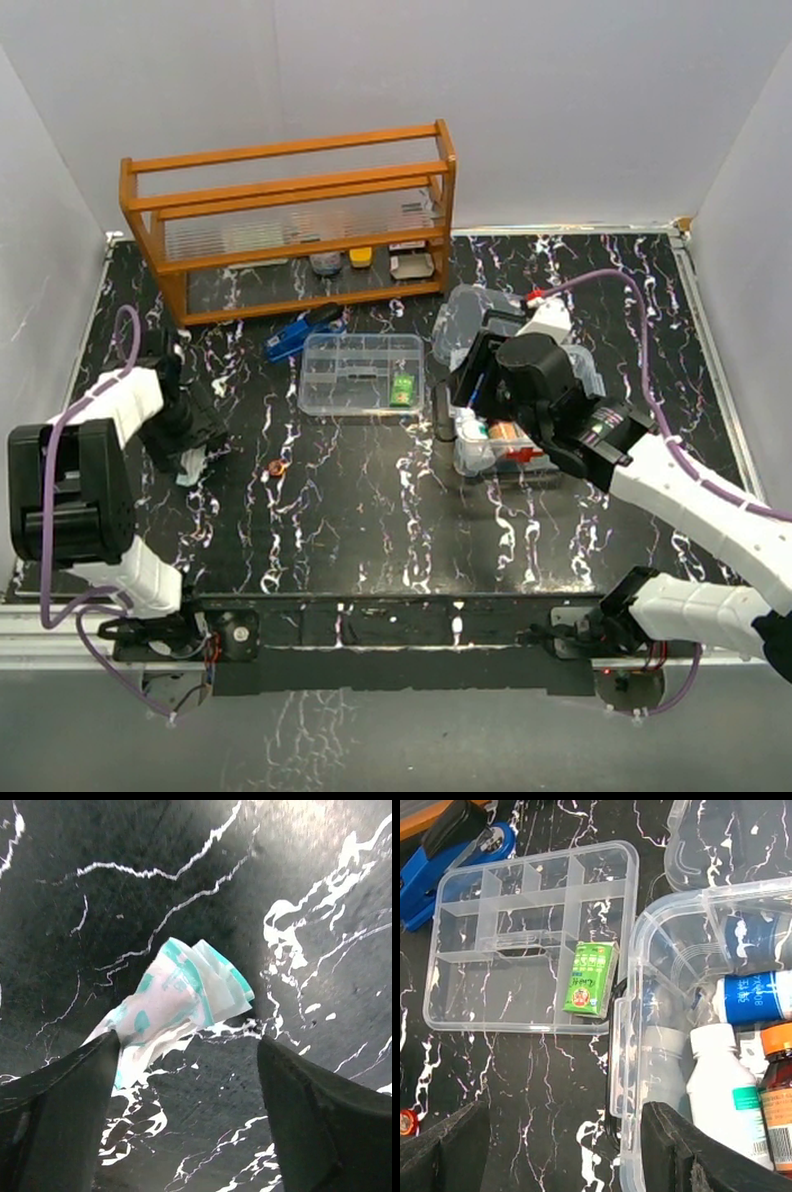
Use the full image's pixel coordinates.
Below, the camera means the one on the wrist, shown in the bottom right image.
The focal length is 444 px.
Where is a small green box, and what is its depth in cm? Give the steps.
Position in the image: (589, 978)
Opposite edges: (584, 1016), (599, 941)
Span in the image = sqrt((599 - 584)**2 + (1016 - 941)**2) = 76 px
Actual span ~ 6.1 cm
Distance = focal length * actual span / span in the image = 444 * 6.1 / 76 = 35.6 cm
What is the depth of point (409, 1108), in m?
0.45
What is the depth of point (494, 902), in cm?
40.3
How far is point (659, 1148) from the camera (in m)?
0.12
